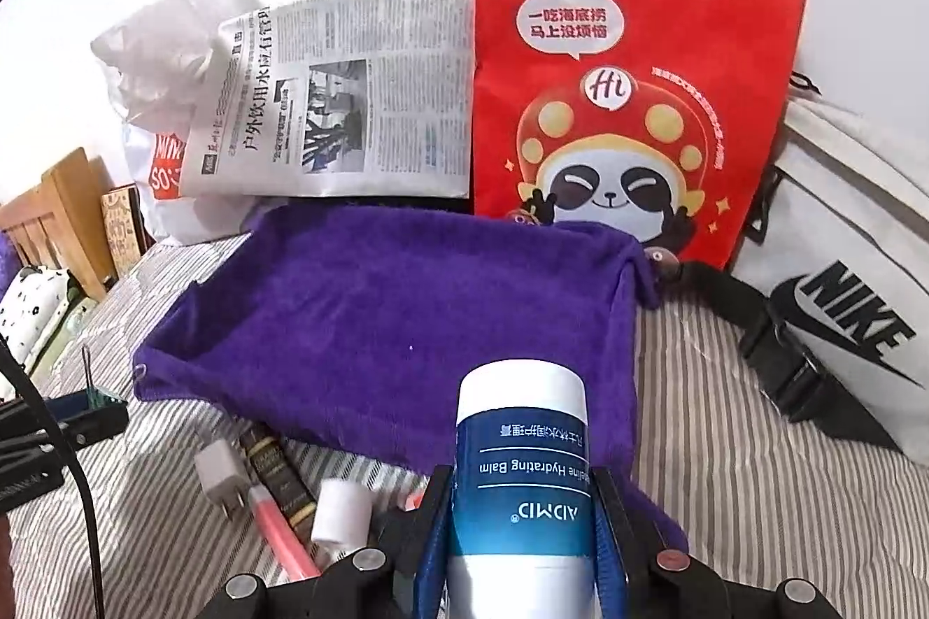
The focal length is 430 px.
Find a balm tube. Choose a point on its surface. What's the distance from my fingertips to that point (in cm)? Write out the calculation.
Where the fingertips would meet: pixel (525, 487), depth ≈ 12.9 cm
Balm tube: pixel (521, 513), depth ≈ 8.9 cm
Forward = object depth - fingertip depth = 8.9 - 12.9 = -4.0 cm
Right of the fingertips ≈ -0.1 cm
Down from the fingertips ≈ -0.6 cm
Straight-line distance = sqrt(forward^2 + right^2 + down^2) = sqrt((-4.0)^2 + (-0.1)^2 + (-0.6)^2) = 4.0 cm
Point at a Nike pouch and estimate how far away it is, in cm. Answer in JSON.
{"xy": [863, 232], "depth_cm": 21.9}
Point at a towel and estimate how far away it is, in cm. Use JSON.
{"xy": [343, 330], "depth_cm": 29.2}
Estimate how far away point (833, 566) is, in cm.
19.0
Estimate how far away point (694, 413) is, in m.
0.266
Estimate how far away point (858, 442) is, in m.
0.251
